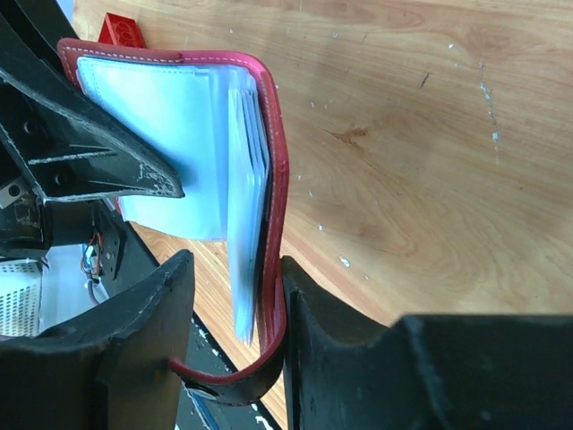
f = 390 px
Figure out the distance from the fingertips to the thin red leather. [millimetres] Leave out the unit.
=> 51
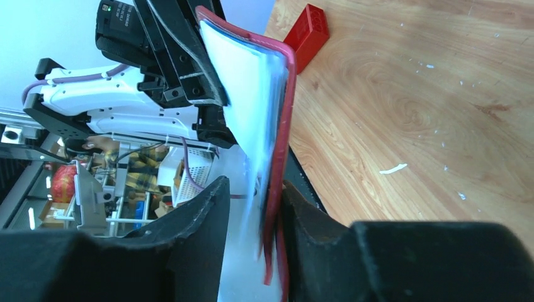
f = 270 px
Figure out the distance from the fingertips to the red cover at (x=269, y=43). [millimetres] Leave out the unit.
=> 72
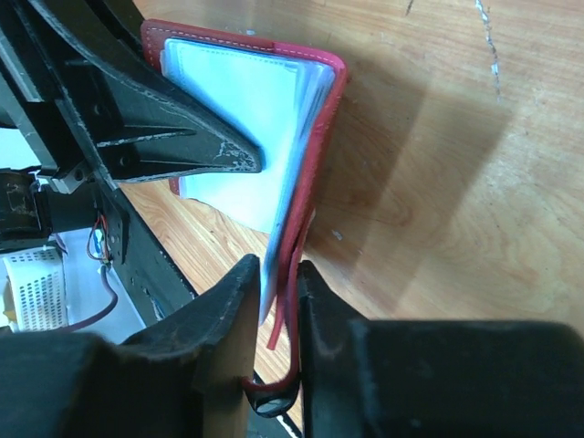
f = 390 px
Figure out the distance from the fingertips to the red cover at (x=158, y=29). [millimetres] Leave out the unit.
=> 110
